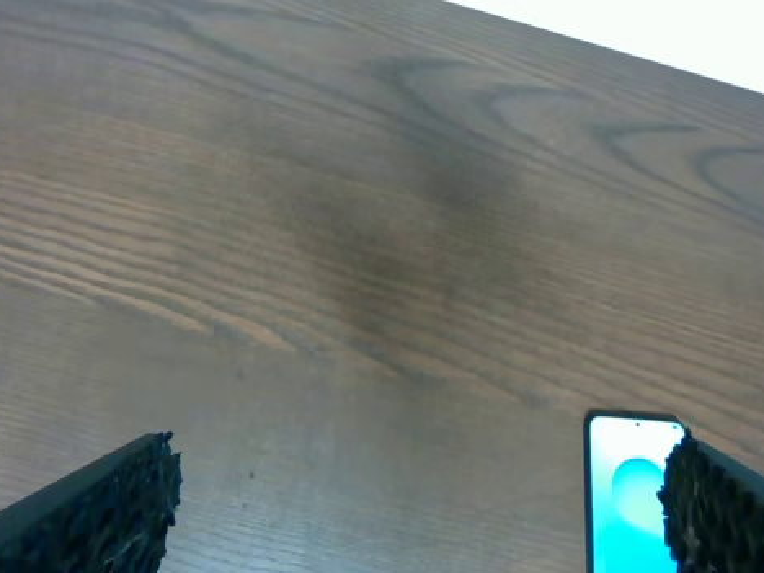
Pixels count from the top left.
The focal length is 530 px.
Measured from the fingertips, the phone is 325 millimetres away.
